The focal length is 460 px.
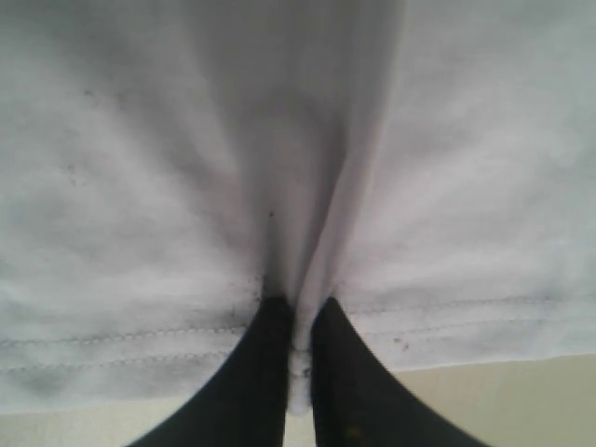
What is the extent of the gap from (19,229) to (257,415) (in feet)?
0.217

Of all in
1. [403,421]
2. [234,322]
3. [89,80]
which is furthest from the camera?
[234,322]

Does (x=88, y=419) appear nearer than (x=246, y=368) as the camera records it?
No

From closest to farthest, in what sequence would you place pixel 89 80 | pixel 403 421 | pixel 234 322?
pixel 403 421
pixel 89 80
pixel 234 322

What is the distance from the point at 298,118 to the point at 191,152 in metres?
0.024

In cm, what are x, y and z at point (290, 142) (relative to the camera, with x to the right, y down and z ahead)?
(-0.1, -1.4, 10.1)

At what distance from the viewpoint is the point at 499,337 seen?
0.444 ft

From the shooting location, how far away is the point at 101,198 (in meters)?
0.100

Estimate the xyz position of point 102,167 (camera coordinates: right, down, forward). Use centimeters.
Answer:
(-4.1, -0.8, 9.8)

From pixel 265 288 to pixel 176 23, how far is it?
0.208 feet

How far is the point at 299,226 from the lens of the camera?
0.110 metres

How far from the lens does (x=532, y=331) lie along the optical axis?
0.450ft

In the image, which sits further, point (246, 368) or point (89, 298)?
point (89, 298)

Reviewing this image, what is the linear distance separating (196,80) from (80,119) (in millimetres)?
24

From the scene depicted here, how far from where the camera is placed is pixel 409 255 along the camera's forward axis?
120 mm

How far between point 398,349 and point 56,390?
3.47 inches

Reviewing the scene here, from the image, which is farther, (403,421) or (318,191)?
(318,191)

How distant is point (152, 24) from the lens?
0.087 metres

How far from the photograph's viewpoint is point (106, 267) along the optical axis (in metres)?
0.107

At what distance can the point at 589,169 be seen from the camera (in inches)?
4.74

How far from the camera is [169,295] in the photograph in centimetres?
11.3

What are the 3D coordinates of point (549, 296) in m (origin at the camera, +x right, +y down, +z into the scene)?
(0.074, 0.027, 0.136)

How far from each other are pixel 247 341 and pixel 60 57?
65 millimetres
